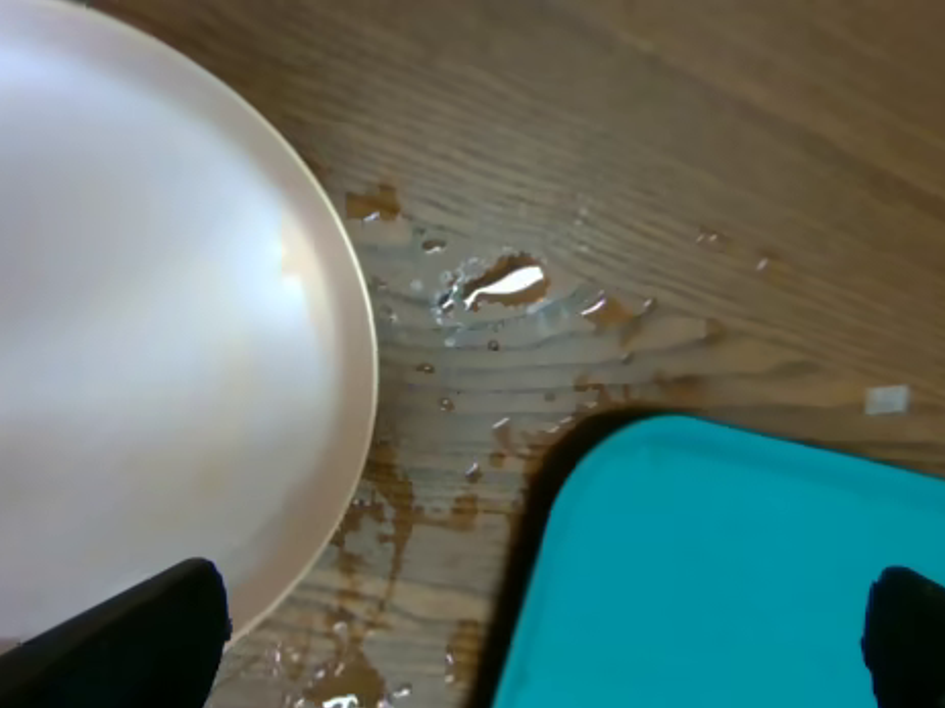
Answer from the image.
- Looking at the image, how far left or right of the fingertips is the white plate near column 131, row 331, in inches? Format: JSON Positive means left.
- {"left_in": 4.7}
